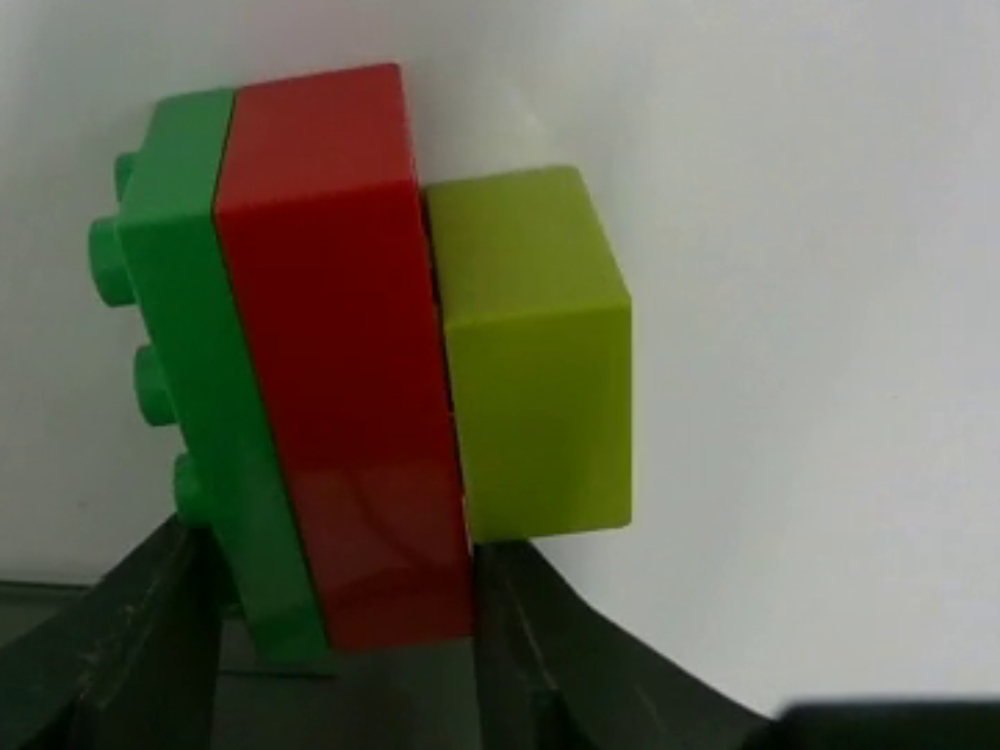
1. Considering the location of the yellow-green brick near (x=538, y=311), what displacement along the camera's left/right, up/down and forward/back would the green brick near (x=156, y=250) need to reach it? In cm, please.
3.7 centimeters right / 0.5 centimeters down / 0.6 centimeters forward
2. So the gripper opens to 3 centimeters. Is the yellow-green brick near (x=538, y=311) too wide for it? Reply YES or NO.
NO
